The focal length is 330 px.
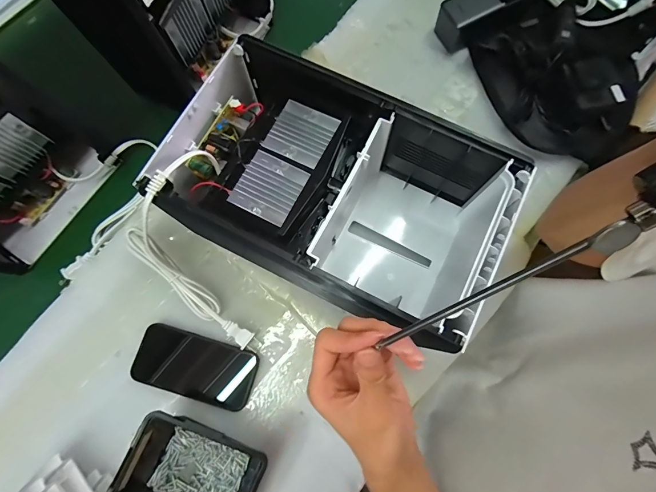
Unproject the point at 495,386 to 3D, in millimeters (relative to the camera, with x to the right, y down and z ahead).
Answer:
(224, 187, 432)

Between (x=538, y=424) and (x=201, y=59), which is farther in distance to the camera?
(x=201, y=59)

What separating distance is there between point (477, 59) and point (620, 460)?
521mm

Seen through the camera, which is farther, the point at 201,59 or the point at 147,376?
the point at 201,59

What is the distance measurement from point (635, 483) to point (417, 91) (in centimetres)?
51.0

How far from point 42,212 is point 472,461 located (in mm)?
653

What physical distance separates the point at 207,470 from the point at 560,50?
0.715 m

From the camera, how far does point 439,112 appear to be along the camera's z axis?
0.509 m

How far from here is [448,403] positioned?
0.468 meters

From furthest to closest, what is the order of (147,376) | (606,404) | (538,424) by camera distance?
(147,376)
(538,424)
(606,404)

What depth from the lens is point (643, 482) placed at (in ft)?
0.716

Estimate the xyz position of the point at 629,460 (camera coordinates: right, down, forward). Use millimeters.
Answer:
(221, 156, 233)

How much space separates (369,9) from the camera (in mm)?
527

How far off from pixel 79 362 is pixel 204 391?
0.160 meters

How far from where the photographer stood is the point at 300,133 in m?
0.366

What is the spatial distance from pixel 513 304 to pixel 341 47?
0.470 m

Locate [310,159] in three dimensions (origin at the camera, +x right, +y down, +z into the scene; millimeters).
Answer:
(-18, -92, 357)

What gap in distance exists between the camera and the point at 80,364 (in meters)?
0.432

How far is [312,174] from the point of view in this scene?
1.142 ft

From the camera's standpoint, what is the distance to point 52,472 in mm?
369

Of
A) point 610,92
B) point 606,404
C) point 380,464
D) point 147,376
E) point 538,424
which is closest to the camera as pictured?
point 380,464

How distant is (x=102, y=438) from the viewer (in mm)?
418

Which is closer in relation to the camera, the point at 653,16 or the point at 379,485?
the point at 379,485
